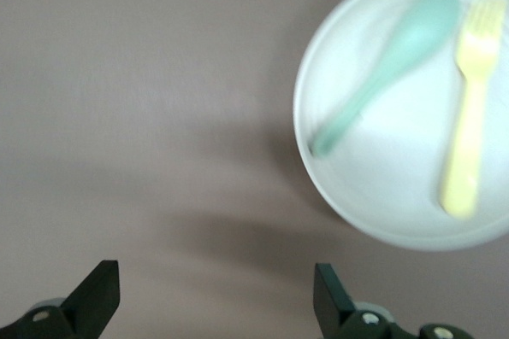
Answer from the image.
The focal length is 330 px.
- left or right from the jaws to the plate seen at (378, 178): right
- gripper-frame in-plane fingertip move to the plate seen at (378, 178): 12cm right, 4cm up
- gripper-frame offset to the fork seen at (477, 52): 19cm right, 13cm up, 10cm forward
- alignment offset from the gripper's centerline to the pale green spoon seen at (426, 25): 15cm right, 15cm up
